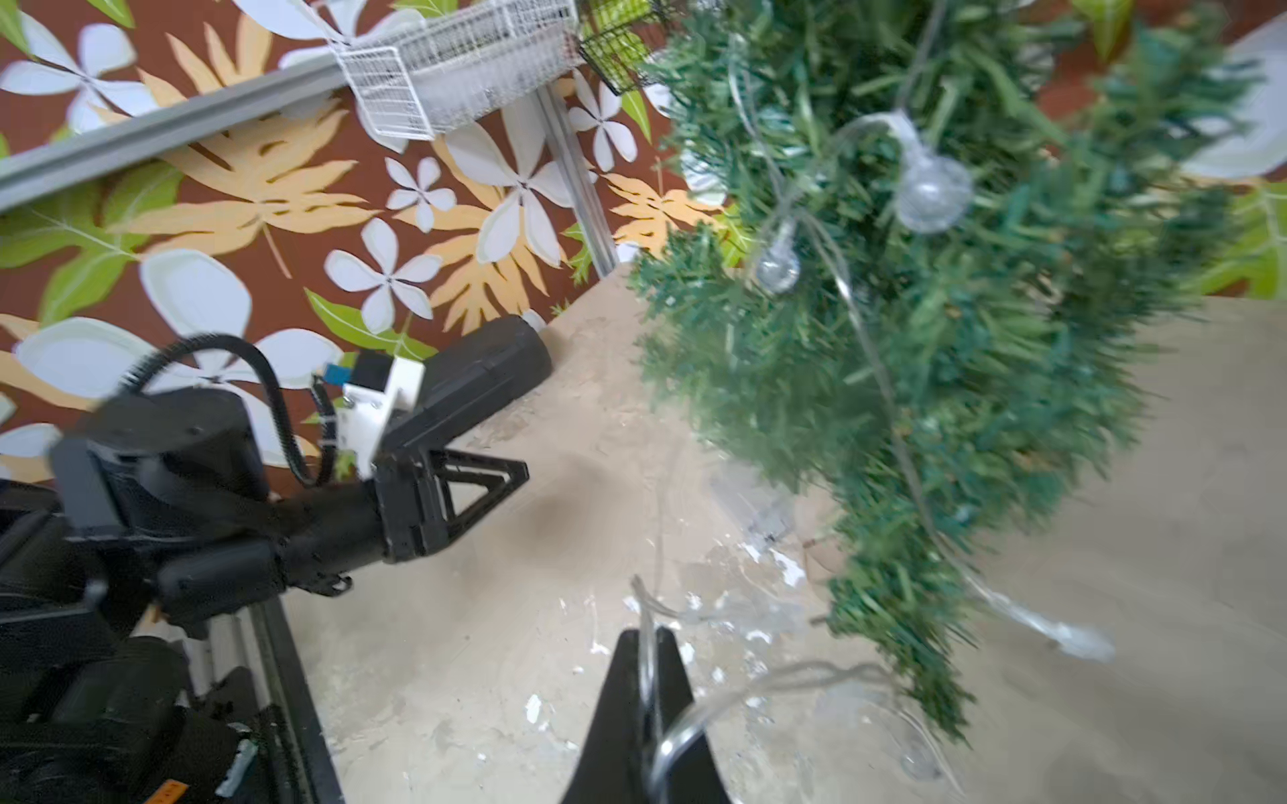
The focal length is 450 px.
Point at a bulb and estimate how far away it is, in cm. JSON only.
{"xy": [936, 185], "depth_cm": 11.3}
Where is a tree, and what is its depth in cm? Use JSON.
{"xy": [1007, 305], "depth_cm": 10.9}
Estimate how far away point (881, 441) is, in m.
0.146
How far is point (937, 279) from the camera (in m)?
0.116
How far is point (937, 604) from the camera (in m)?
0.137
